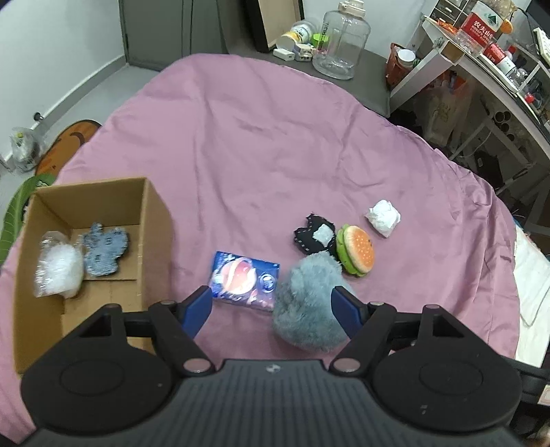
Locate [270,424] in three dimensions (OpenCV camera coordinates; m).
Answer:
(-0.001, 0.039, 0.041)

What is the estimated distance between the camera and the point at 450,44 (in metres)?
0.29

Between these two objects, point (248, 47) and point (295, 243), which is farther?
point (248, 47)

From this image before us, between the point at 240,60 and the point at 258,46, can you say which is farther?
the point at 258,46

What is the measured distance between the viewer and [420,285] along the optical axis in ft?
1.02

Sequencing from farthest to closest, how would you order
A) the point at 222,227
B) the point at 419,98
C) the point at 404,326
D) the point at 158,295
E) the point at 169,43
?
the point at 169,43
the point at 419,98
the point at 222,227
the point at 158,295
the point at 404,326

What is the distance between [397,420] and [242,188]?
0.32m

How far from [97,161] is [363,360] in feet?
1.34

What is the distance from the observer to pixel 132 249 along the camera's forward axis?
267 mm

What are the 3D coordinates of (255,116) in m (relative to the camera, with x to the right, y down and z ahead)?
(-0.028, -0.186, 0.390)

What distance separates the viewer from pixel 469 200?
16.04 inches

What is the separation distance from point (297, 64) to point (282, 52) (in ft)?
0.17

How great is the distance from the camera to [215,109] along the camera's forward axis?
0.38m

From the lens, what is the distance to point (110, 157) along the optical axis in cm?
31.9

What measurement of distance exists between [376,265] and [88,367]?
1.068 feet

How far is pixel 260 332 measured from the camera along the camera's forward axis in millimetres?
261

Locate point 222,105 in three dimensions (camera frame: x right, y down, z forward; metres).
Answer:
(-0.085, -0.208, 0.387)

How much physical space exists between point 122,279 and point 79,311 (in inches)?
2.92

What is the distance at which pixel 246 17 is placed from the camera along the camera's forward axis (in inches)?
20.06

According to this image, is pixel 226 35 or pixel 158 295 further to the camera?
pixel 226 35

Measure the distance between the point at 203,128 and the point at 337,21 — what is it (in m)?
0.44

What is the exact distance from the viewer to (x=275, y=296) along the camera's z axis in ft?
0.85

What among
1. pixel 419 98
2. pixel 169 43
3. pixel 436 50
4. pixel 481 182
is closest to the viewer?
pixel 436 50
